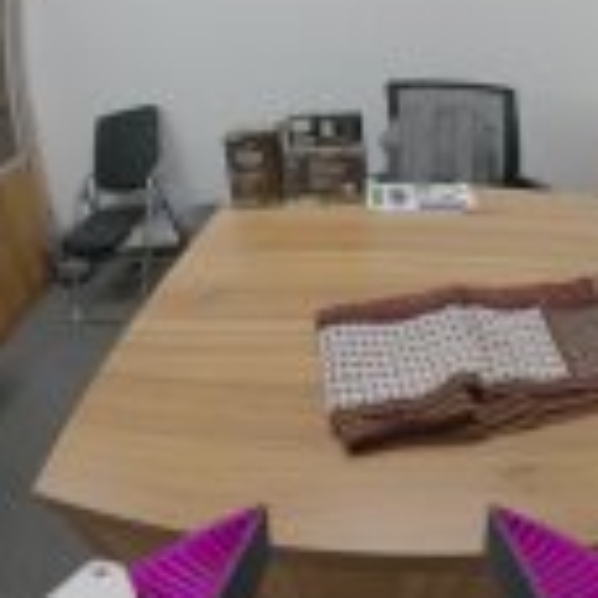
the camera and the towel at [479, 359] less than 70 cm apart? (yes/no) Yes.
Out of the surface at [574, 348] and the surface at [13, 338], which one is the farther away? The surface at [13, 338].
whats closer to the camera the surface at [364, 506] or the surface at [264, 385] The surface at [364, 506].
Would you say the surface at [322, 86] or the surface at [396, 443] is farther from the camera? The surface at [322, 86].
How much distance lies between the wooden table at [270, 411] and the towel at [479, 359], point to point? 20.6 cm.
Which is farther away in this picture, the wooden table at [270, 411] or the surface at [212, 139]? The surface at [212, 139].
